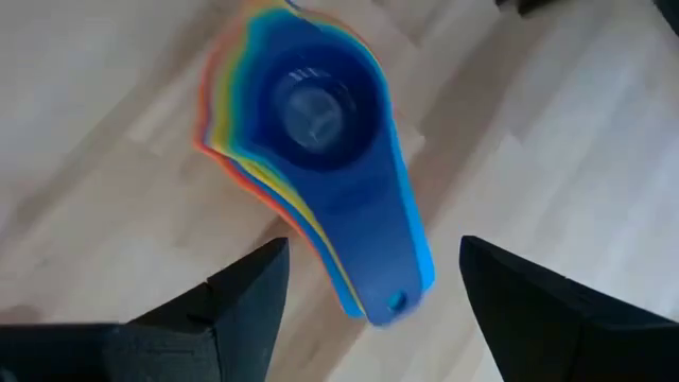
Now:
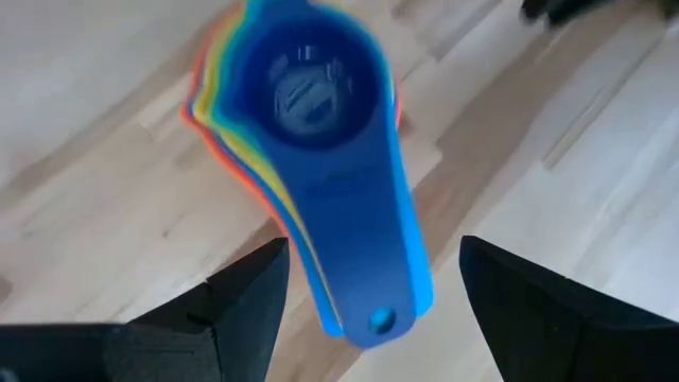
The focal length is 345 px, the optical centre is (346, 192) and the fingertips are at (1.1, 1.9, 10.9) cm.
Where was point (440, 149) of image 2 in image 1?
[423, 133]
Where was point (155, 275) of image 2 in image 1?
[172, 283]
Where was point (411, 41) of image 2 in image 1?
[386, 25]
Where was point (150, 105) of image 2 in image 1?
[140, 118]
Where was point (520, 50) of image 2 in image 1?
[486, 29]
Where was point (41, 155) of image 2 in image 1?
[35, 184]
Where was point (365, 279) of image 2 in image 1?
[381, 271]
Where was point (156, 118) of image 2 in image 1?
[150, 130]
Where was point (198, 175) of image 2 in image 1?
[202, 184]
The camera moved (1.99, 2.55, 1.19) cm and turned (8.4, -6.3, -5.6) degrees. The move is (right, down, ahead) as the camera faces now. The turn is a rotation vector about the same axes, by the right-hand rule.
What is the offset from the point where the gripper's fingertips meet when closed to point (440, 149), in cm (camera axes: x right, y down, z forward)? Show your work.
In image 1: (423, 133)
Lens distortion: small
Corrected for the turn = (423, 133) rotated by (-8.4, 6.3, 5.6) degrees = (466, 193)
Parallax in y = 193 - 149 = 44 px
Pixels from centre = 193 - 192 = 1 px
Depth = (focal length · move down - pixels from centre · move ahead) / parallax = (345 · 2.55 - 1 · 1.19) / 44 = (879.75 - 1.19) / 44 = 878.56 / 44 = 20.0 cm
Right of the camera = (x - centre x) · depth / focal length = (440 - 346) · 20.0 / 345 = 5.4 cm
Down from the camera = (y - centre y) · depth / focal length = (149 - 192) · 20.0 / 345 = -2.5 cm
From the fingertips = (right, down, depth) - fingertips = (5.4, -2.5, 20.0) - (1.1, 1.9, 10.9) = (4.3, -4.4, 9.1) cm
If I closed now, would that point be between the fingertips? no
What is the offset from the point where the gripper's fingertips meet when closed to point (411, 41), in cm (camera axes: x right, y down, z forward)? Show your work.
In image 1: (386, 25)
Lens distortion: small
Corrected for the turn = (386, 25) rotated by (-8.4, 6.3, 5.6) degrees = (435, 87)
Parallax in y = 87 - 41 = 46 px
Pixels from centre = 87 - 192 = -105 px
Depth = (focal length · move down - pixels from centre · move ahead) / parallax = (345 · 2.55 - (-105) · 1.19) / 46 = (879.75 - (-124.95)) / 46 = 1004.7 / 46 = 21.8 cm
Right of the camera = (x - centre x) · depth / focal length = (411 - 346) · 21.8 / 345 = 4.1 cm
Down from the camera = (y - centre y) · depth / focal length = (41 - 192) · 21.8 / 345 = -9.5 cm
From the fingertips = (right, down, depth) - fingertips = (4.1, -9.5, 21.8) - (1.1, 1.9, 10.9) = (3.0, -11.4, 10.9) cm
If I closed now, would that point be between the fingertips? no
